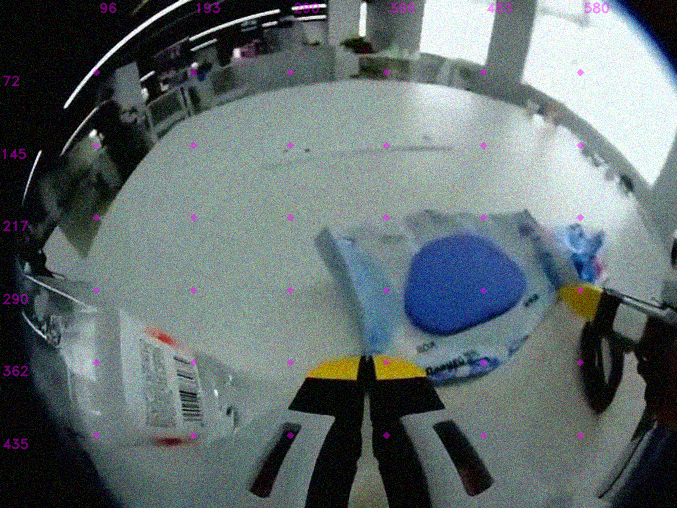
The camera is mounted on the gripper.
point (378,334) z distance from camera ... 132 millimeters
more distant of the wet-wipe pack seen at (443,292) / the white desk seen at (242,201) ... The white desk
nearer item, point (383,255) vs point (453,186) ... Point (383,255)
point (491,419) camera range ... 114 millimeters
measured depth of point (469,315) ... 140 millimeters
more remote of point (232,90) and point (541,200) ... Point (232,90)
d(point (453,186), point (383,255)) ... 163 millimeters
